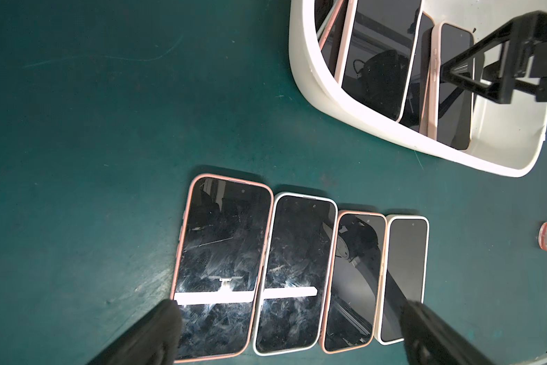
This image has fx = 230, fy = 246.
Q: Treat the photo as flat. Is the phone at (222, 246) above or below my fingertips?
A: Above.
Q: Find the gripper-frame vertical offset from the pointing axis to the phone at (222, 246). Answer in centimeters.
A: Down by 5.2 centimetres.
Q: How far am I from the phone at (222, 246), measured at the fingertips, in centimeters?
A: 12.7 centimetres.
